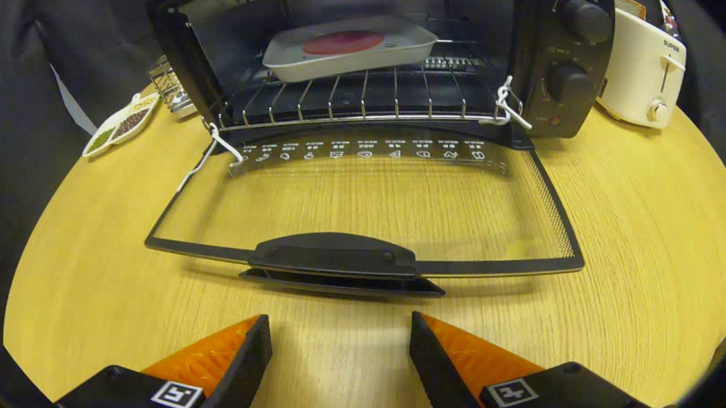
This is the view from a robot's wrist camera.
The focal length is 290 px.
For this image, determine the depth of the oven door handle at 337,256. [millimeters] Tell me briefly.
Answer:
129 millimeters, roughly.
Which is farther away in this picture, the spot at pixel 554,146 or the spot at pixel 412,266? Tell me briefly.
Answer:
That would be the spot at pixel 554,146.
Between the spot at pixel 179,19 and the oven door handle at 337,256, what's the distance (millimeters)? Tell me briefly.
Answer:
226 millimeters or so.
